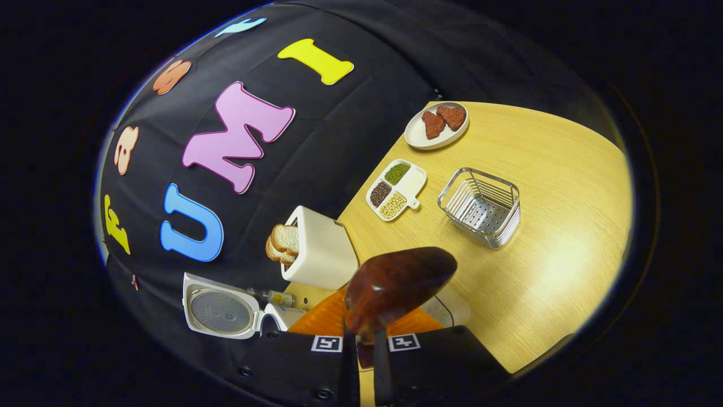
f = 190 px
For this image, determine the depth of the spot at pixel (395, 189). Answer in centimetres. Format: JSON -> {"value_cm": 45.1}
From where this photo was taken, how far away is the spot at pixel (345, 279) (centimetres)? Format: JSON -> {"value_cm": 41.8}
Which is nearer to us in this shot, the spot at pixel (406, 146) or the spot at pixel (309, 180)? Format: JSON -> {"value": "spot at pixel (406, 146)"}
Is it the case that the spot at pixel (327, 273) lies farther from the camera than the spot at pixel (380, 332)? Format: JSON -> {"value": true}
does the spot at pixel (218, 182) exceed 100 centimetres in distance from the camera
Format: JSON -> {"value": false}
